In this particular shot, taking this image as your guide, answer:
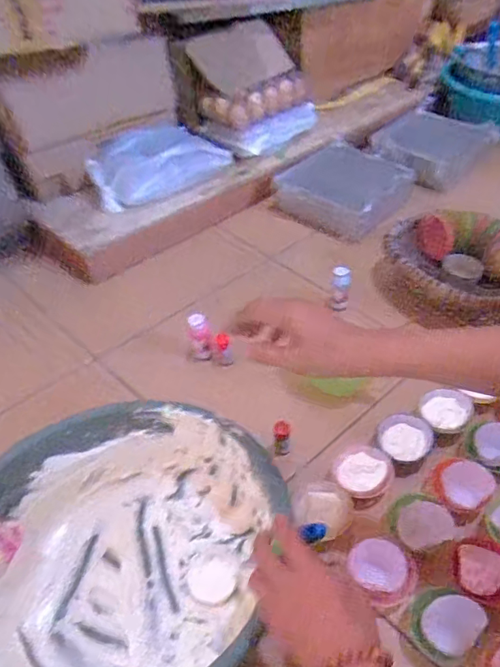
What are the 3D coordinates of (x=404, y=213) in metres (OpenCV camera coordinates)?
(0.363, -0.260, 1.146)

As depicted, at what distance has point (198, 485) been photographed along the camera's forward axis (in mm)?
643

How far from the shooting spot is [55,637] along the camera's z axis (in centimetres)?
52.1

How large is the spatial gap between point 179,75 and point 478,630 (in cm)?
113.3

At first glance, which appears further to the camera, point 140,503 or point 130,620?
point 140,503

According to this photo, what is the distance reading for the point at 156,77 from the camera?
3.713 ft

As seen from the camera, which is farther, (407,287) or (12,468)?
(407,287)

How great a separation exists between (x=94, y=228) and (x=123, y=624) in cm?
77.2

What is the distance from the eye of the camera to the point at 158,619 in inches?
20.59

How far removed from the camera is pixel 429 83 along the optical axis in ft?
5.057

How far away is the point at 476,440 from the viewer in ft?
2.060

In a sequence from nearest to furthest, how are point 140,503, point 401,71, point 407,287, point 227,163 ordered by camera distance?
point 140,503
point 407,287
point 227,163
point 401,71

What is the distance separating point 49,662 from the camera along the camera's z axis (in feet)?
1.640

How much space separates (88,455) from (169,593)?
0.198 meters

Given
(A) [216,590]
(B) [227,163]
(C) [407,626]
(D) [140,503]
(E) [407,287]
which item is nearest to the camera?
(C) [407,626]

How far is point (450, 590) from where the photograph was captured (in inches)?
18.62

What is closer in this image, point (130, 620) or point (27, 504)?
point (130, 620)

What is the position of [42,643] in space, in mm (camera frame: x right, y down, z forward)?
(-232, 349, 516)

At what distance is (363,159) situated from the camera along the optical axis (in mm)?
1173

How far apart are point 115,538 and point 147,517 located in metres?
0.047

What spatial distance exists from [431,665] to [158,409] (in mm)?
435

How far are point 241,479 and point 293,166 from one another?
31.96 inches

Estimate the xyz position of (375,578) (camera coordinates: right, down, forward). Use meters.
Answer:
(0.145, 0.286, 0.498)
